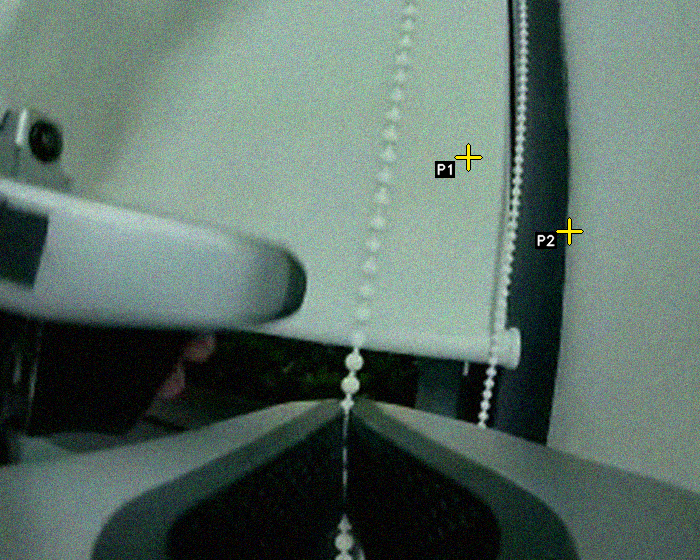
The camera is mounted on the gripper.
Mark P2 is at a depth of 22 cm.
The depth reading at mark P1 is 23 cm.
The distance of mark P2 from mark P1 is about 8 cm.
